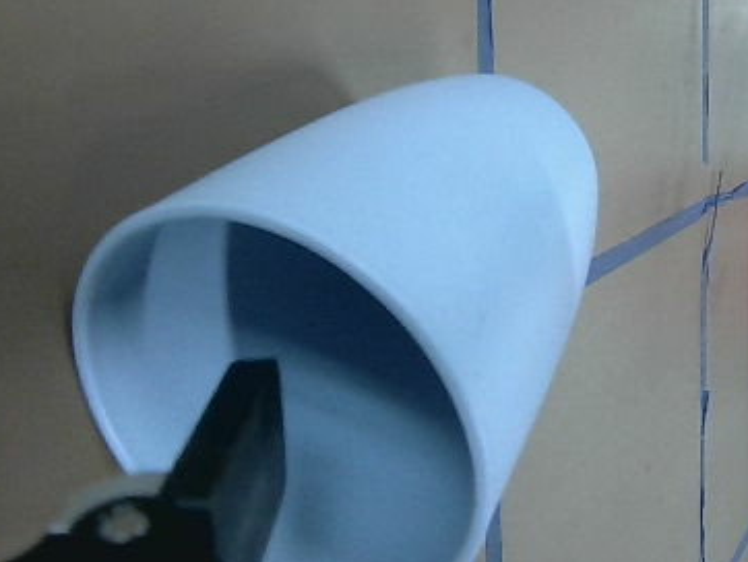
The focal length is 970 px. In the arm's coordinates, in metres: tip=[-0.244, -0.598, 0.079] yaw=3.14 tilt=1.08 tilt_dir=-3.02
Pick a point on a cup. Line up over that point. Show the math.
Cup: pixel (397, 253)
Where the gripper would land: (522, 369)
Offset right in the image ≈ -0.021 m
Offset up in the image ≈ 0.023 m
Image right, in the arm's axes = (cos(yaw), sin(yaw)) = (cos(3.14), sin(3.14)) = (-1.000, 0.002)
Image up, in the arm's axes = (-sin(yaw), cos(yaw)) = (-0.002, -1.000)
Move = offset right * image right + offset up * image up = -0.021 * (-1.000, 0.002) + 0.023 * (-0.002, -1.000) = (0.021, -0.023) m
Goal = tip + move = (-0.244, -0.598) + (0.021, -0.023) = (-0.223, -0.621) m
Distance to move = sqrt(0.021^2 + (-0.023)^2) = 0.031 m
Lined up already (within 0.02 m)? 0.031 >= 0.02, so no
